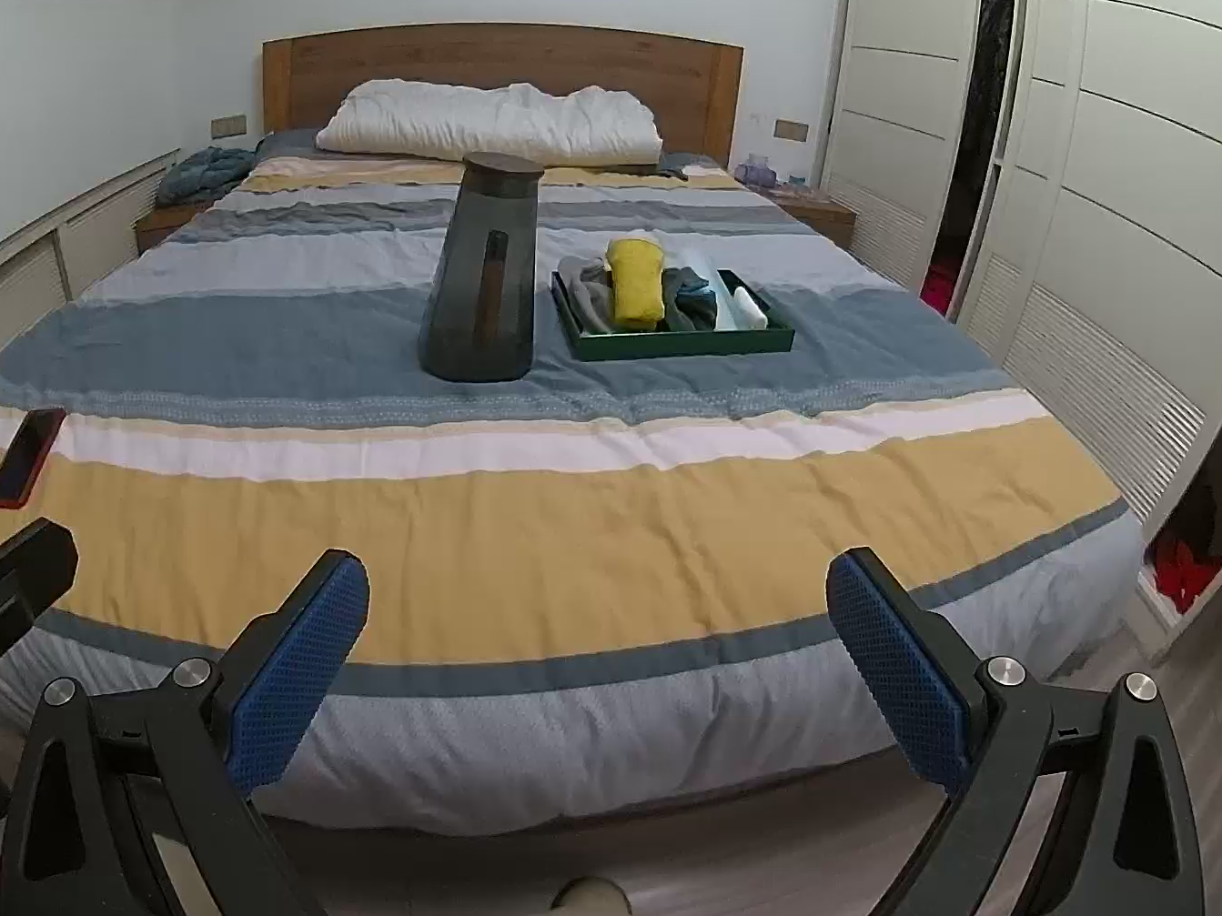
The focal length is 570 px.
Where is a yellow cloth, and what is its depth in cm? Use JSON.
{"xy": [636, 260], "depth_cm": 75.9}
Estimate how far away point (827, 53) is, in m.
2.029
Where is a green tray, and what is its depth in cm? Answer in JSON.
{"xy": [590, 347], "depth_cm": 68.4}
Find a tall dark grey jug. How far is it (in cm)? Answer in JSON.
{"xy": [479, 306], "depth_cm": 56.3}
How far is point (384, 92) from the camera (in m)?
1.590
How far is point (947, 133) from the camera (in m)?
1.528
